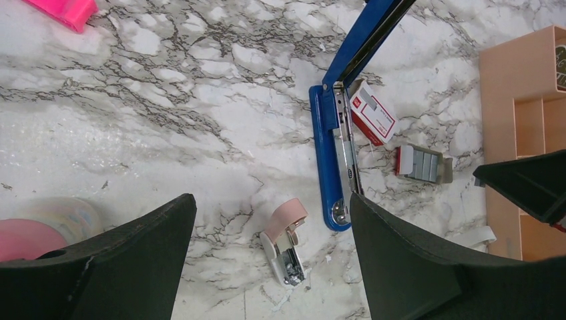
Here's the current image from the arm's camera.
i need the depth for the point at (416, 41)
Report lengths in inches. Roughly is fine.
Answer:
approx. 15 in
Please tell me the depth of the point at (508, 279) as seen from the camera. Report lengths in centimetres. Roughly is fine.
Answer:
approx. 5 cm
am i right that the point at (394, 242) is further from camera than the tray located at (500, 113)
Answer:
no
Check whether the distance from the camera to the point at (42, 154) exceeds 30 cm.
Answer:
no
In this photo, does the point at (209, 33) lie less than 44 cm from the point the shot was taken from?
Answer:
yes
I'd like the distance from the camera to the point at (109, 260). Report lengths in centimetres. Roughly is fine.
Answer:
approx. 7 cm
